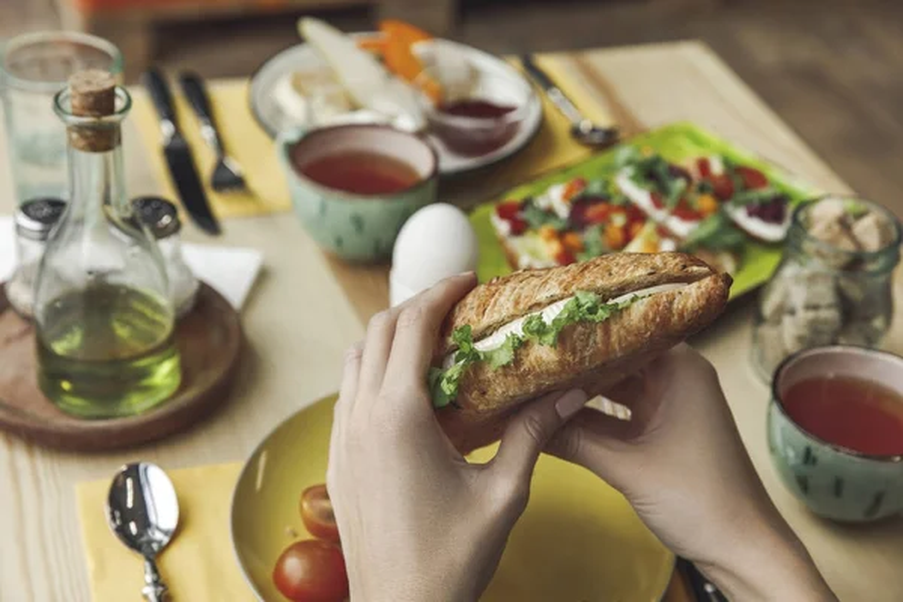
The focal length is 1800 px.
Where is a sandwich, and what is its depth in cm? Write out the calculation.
Location: (565, 334)
Edges: (429, 389), (724, 274)
Span in the image = √((724 - 429)² + (389 - 274)²) = 317 px
Actual span ≈ 16.1 cm
Distance = focal length · actual span / span in the image = 1800 · 16.1 / 317 = 91.4 cm
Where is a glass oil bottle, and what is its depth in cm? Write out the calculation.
Location: (101, 276)
Edges: (89, 71), (110, 417)
Span in the image = √((110 - 89)² + (417 - 71)²) = 347 px
Actual span ≈ 20.0 cm
Distance = focal length · actual span / span in the image = 1800 · 20.0 / 347 = 103.7 cm
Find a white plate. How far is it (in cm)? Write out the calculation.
Location: (446, 155)
Edges: (250, 86), (539, 122)
Span in the image = √((539 - 250)² + (122 - 86)²) = 291 px
Actual span ≈ 22.3 cm
Distance = focal length · actual span / span in the image = 1800 · 22.3 / 291 = 137.9 cm
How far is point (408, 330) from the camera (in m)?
0.925
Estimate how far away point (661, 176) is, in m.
1.284
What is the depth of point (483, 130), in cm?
130.9
